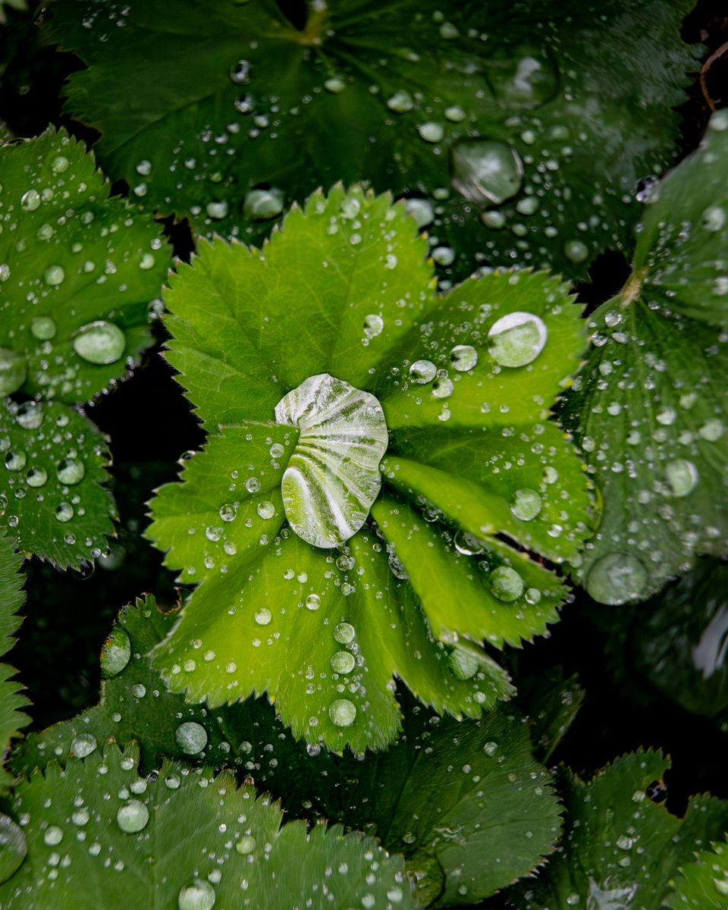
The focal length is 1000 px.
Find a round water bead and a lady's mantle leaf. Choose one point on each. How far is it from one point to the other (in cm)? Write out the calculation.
Round water bead: at (616, 578), depth ~ 9.5 cm
Lady's mantle leaf: at (427, 478), depth ~ 8.7 cm
Difference in the image plane ~ 2.1 cm
Depth difference = 9.5 - 8.7 = 0.8 cm
Straight-line distance = sqrt(difference in the image plane**2 + depth difference**2) = sqrt(2.1**2 + 0.8**2) = 2.2 cm
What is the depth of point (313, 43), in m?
0.102
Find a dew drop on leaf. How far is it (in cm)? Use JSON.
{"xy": [486, 171], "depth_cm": 10.1}
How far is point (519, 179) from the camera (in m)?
0.101
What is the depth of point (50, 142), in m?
0.098
